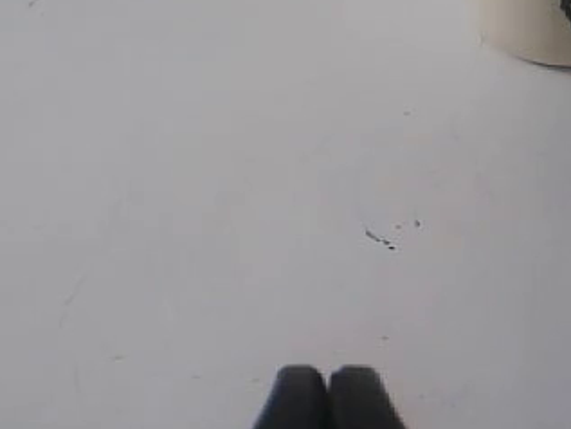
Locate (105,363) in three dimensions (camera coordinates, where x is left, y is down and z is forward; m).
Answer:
(0.060, 0.049, 0.299)

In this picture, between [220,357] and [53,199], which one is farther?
[53,199]

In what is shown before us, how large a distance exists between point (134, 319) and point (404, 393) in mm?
97

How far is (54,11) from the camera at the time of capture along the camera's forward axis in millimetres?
462

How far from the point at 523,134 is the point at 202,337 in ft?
0.54

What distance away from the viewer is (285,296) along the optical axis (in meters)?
0.32

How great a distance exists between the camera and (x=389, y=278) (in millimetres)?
318

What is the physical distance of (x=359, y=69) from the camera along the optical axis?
41.3 cm

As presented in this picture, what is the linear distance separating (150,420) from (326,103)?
17.1 cm

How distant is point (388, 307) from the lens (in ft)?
1.01

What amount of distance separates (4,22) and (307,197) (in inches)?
8.13

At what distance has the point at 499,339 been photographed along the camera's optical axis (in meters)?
0.30

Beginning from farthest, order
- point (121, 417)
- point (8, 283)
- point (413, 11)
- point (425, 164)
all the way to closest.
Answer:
point (413, 11)
point (425, 164)
point (8, 283)
point (121, 417)

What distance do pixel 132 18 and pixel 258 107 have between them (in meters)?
0.10

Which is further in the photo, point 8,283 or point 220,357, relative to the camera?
point 8,283

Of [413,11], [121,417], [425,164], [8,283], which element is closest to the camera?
[121,417]

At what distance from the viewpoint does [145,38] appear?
440 mm

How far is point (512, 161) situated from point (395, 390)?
123 mm

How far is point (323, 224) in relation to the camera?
340 mm

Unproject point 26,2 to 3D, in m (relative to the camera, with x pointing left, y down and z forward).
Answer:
(0.136, -0.112, 0.471)

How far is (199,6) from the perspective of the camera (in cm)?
46.0

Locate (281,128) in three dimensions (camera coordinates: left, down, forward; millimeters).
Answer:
(2, -37, 384)

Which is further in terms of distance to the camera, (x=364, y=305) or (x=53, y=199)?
(x=53, y=199)
